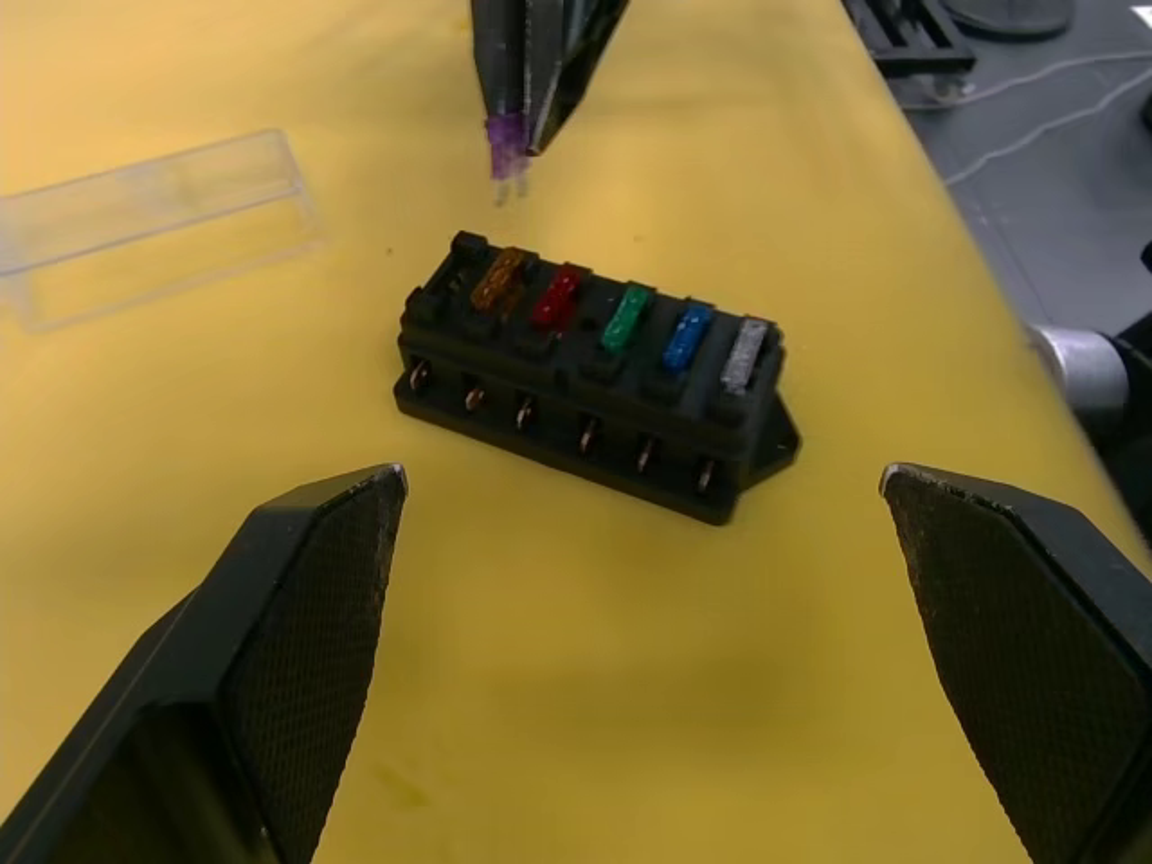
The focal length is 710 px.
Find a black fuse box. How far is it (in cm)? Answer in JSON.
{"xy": [510, 364], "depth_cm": 17.1}
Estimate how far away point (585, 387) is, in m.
0.164
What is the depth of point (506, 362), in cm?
17.1
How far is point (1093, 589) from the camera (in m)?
0.064
